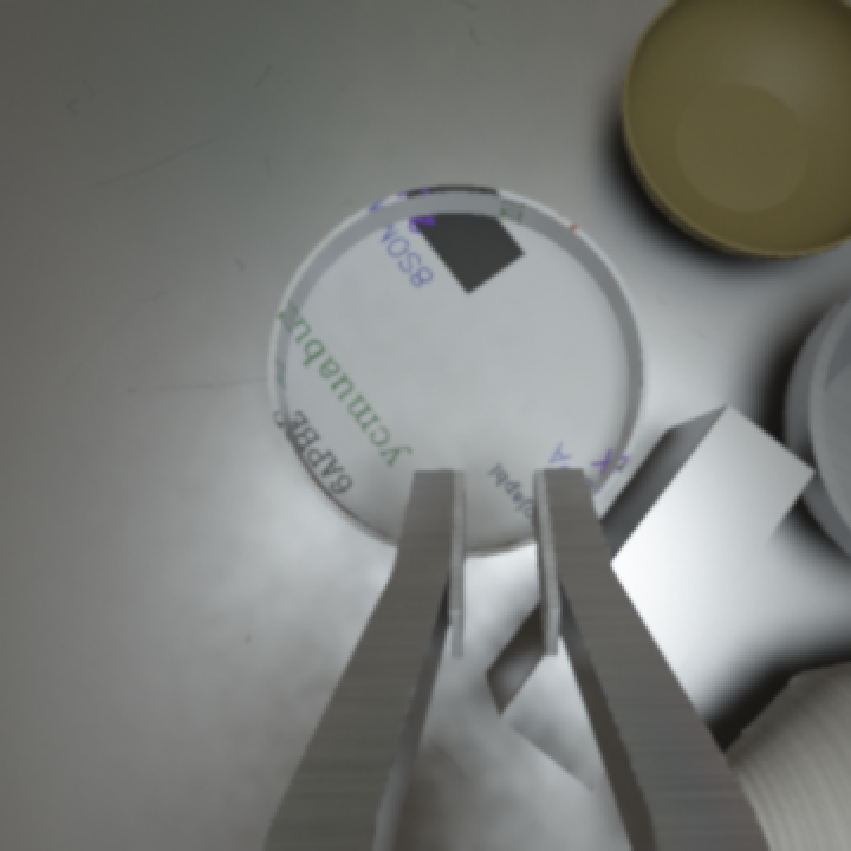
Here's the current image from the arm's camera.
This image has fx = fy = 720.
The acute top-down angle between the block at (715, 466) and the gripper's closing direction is 51 degrees.
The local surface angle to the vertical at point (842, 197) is 55 degrees.
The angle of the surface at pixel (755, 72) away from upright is 66 degrees.
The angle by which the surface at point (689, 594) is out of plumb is 90 degrees.
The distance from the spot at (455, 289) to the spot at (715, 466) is 91 millimeters.
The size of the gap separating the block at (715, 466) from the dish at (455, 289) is 6 millimeters.
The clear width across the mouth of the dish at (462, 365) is 100 millimeters.
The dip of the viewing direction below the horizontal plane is 82 degrees.
